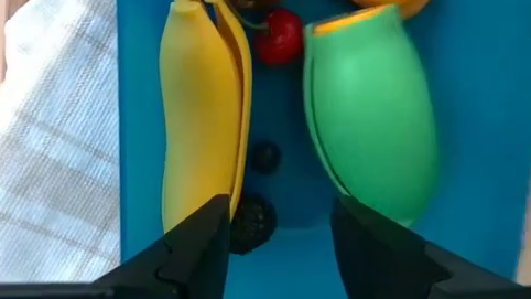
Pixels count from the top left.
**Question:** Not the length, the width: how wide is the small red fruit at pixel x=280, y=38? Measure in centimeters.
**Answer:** It's about 1.8 centimeters across.

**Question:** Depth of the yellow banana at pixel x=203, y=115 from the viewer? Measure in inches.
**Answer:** The yellow banana at pixel x=203, y=115 sits about 5.0 inches away.

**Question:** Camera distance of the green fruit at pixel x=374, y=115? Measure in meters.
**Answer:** Around 0.126 meters.

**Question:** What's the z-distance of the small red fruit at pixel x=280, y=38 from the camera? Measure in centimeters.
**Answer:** Roughly 14.0 centimeters from the viewpoint.

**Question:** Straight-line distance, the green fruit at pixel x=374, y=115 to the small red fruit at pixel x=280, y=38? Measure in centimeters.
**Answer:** Estimated: 4.7 centimeters.

